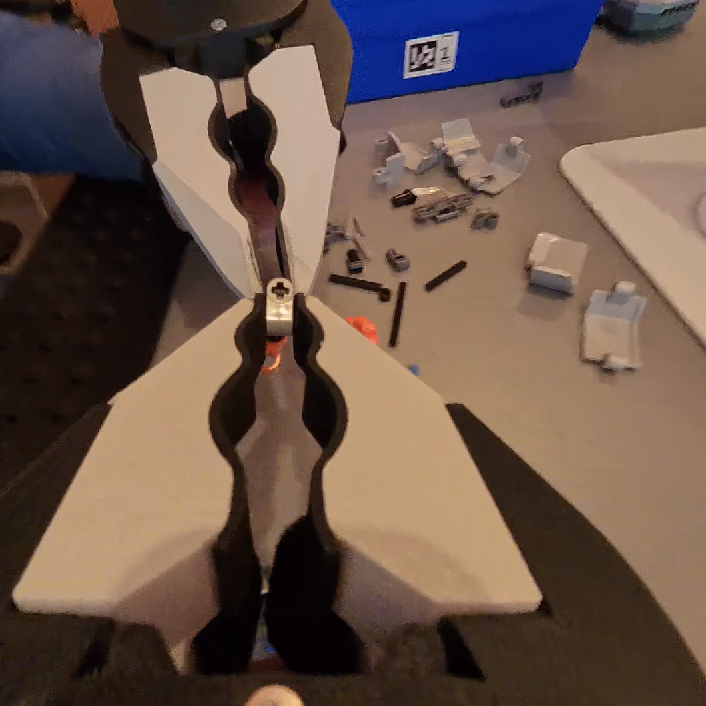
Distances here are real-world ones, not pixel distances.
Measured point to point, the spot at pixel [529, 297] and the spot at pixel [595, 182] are 11.7 cm apart.
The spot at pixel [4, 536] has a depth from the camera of 6.5 cm.
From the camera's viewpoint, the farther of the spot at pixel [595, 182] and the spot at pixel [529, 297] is the spot at pixel [595, 182].
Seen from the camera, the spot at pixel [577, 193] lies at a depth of 36.9 cm.
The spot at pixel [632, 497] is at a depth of 23.4 cm.
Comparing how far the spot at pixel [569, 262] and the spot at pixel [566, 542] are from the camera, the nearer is the spot at pixel [566, 542].
